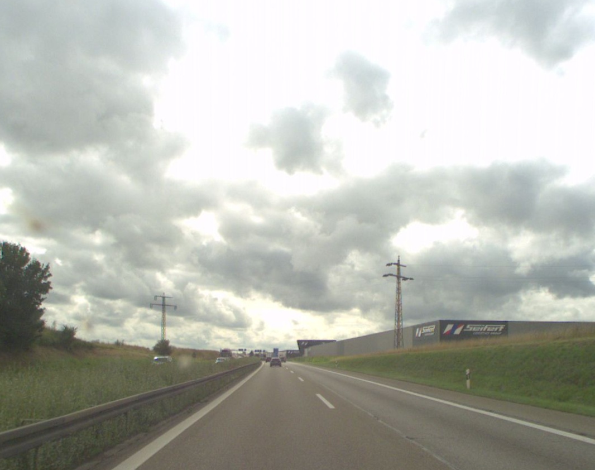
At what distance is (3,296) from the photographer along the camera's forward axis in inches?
1569

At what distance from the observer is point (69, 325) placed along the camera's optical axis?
5464 cm

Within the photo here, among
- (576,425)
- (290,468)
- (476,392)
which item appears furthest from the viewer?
(476,392)

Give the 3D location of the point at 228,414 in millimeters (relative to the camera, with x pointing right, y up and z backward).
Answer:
(-1870, -4705, -13826)

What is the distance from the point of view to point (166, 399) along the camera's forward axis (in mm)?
13304

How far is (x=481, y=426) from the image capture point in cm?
1110

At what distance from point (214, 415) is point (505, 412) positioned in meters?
7.69

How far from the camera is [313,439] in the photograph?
941 centimetres

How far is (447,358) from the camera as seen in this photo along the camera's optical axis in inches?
1428

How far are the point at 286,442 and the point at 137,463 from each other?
276cm

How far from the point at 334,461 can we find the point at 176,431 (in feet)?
14.7

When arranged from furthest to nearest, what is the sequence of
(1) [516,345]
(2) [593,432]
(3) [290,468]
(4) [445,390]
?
(1) [516,345] → (4) [445,390] → (2) [593,432] → (3) [290,468]

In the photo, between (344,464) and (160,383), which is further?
(160,383)

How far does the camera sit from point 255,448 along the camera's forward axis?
331 inches

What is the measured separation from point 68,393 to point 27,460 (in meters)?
2.97

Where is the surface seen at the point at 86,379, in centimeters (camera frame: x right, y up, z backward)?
(-394, -263, -960)

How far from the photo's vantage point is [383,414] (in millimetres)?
13406

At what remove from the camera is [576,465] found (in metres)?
7.00

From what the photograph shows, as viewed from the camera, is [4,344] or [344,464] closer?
[344,464]

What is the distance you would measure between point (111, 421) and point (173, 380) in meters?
7.44

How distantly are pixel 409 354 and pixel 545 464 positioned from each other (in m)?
42.1

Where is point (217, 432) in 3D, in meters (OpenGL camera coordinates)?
(-1.63, -3.92, -10.42)
